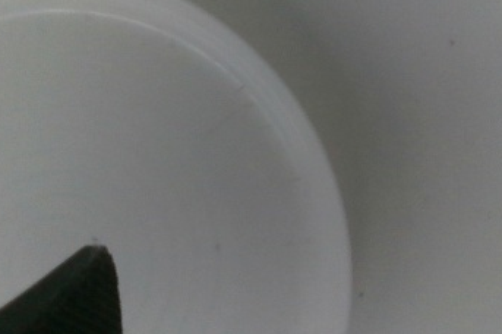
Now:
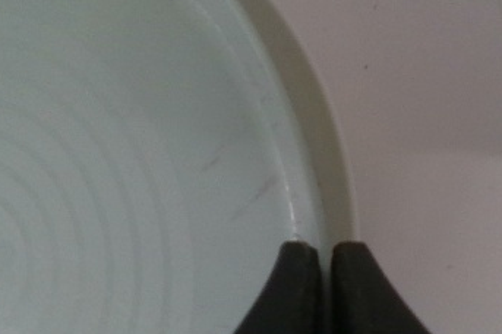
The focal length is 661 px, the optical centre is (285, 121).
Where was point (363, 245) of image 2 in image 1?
on the gripper
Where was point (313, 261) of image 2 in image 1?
on the gripper
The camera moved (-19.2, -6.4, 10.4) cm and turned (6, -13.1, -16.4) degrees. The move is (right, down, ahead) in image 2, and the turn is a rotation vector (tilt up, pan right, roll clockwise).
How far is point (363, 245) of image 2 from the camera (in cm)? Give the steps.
Match in image 1: it moves with the camera, so can't triangulate
Estimated depth ≈ 11.6 cm
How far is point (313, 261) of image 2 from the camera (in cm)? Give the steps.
Match in image 1: it moves with the camera, so can't triangulate
Estimated depth ≈ 11.0 cm
